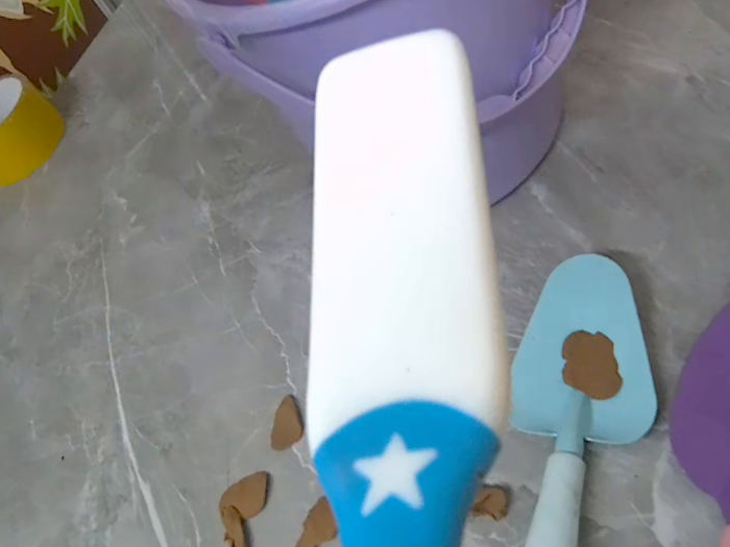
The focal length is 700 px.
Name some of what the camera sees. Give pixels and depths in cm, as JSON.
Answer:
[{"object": "brush", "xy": [404, 217], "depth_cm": 12.9}]

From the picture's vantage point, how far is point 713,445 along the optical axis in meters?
0.30

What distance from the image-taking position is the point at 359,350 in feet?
0.38

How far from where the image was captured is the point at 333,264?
127 mm

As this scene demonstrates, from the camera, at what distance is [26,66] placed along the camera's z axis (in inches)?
30.10

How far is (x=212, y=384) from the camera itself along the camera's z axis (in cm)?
44.3

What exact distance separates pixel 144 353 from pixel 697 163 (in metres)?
0.36

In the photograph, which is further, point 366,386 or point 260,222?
point 260,222

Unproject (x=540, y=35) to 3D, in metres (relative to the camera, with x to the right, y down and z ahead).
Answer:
(0.091, -0.114, 0.365)

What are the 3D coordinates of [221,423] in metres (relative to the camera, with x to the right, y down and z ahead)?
(-0.086, 0.085, 0.424)

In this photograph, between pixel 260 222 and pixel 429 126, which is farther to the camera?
pixel 260 222

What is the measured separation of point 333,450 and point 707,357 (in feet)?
0.87

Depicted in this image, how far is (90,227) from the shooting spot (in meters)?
0.58

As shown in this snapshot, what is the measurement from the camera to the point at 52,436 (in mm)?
474

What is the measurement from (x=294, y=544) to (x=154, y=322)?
198 millimetres

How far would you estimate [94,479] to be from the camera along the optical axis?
43.8 cm

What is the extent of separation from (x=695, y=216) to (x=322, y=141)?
29.7cm

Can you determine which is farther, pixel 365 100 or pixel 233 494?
pixel 233 494
